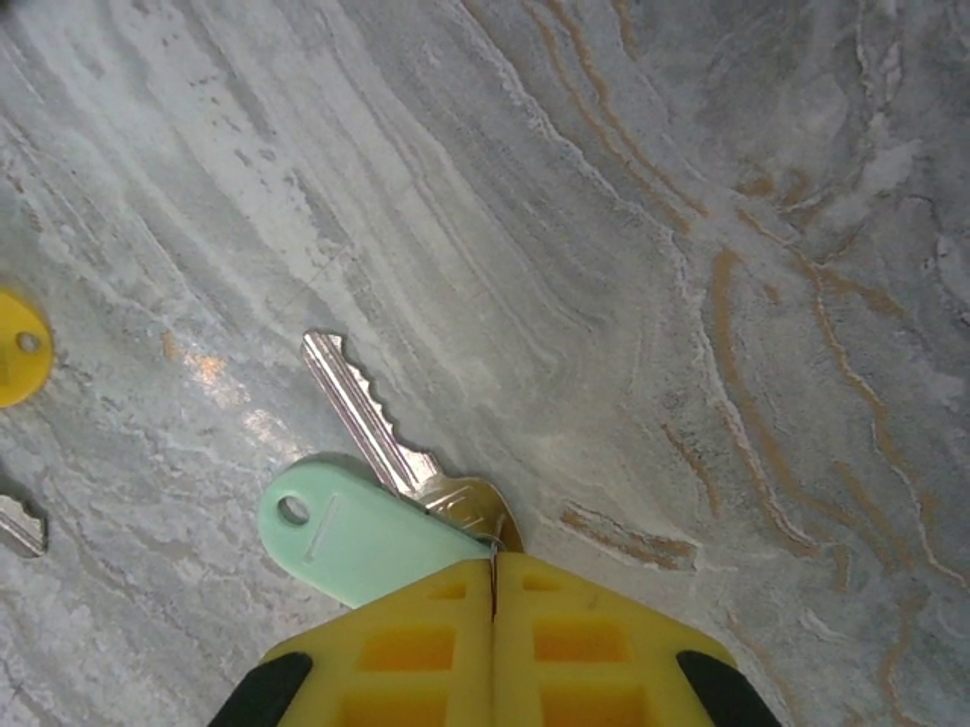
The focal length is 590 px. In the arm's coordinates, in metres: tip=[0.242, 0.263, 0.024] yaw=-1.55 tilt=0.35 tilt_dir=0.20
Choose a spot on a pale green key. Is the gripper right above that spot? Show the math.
Pale green key: pixel (355, 530)
Going straight down, the gripper lands at: (496, 564)
Offset right in the image ≈ -0.025 m
Offset up in the image ≈ 0.006 m
Image right, in the arm's axes = (cos(yaw), sin(yaw)) = (cos(-1.55), sin(-1.55)) = (0.021, -1.000)
Image up, in the arm's axes = (-sin(yaw), cos(yaw)) = (1.000, 0.021)
Move = offset right × image right + offset up × image up = -0.025 × (0.021, -1.000) + 0.006 × (1.000, 0.021) = (0.005, 0.025) m
New position = tip + move = (0.242, 0.263) + (0.005, 0.025) = (0.247, 0.288) m
Length of the move = √(0.005² + 0.025²) = 0.025 m
Lined up (within 0.02 m)? 0.025 ≥ 0.02, so no
